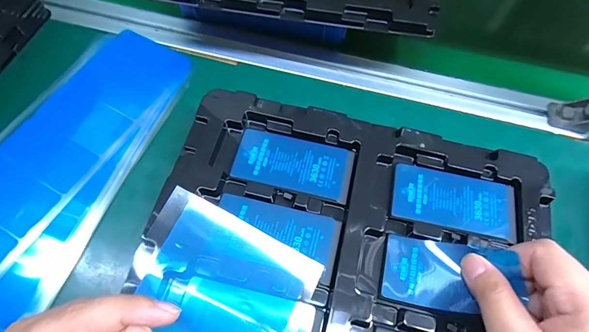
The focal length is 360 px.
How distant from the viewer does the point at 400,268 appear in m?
0.237

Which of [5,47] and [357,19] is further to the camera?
[5,47]

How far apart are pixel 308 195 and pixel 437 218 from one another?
0.305ft

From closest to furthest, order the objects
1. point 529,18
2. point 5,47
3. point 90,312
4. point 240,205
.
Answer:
1. point 90,312
2. point 240,205
3. point 5,47
4. point 529,18

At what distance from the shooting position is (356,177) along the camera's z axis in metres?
0.260

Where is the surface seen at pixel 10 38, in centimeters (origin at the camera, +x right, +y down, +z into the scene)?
(-28.9, -12.9, 36.2)

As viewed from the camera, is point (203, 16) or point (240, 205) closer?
point (240, 205)

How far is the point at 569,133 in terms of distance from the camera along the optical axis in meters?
0.348

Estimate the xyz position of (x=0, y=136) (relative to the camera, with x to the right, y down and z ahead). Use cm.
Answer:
(-26.6, -2.7, 32.2)

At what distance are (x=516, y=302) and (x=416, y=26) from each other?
227 millimetres

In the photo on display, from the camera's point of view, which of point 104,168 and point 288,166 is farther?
point 104,168

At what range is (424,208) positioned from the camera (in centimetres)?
25.6

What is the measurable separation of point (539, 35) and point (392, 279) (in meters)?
0.645

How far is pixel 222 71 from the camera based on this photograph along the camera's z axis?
1.225 ft

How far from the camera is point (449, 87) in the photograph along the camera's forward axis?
0.379 meters

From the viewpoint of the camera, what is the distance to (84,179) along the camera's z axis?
0.305 meters

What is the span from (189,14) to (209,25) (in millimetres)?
24

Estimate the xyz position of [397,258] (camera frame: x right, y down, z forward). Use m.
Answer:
(0.069, 0.062, 0.239)

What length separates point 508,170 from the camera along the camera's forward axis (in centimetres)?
26.5

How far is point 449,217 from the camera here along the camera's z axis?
25.3cm

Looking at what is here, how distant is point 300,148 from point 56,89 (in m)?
0.258

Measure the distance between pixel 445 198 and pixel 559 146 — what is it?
178 millimetres

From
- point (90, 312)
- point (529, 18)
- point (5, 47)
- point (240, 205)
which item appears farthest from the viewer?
point (529, 18)
